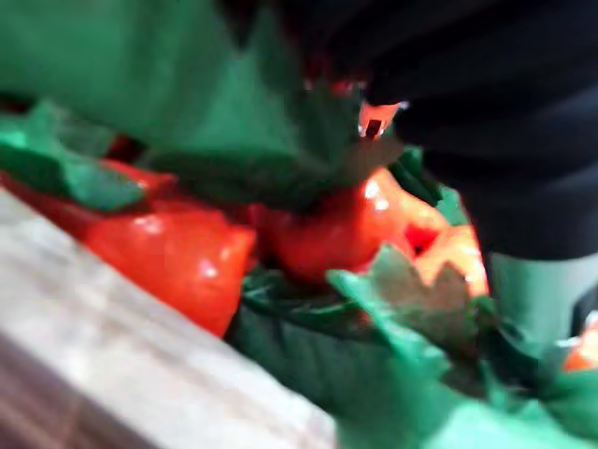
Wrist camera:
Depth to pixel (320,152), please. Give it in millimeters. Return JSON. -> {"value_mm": 88}
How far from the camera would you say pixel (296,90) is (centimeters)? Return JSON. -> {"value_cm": 7.0}
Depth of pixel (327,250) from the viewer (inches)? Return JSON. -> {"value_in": 4.4}
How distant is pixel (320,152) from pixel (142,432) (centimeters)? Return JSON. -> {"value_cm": 9.2}
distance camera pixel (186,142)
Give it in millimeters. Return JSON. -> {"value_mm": 81}
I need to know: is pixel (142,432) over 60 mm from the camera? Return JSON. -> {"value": true}
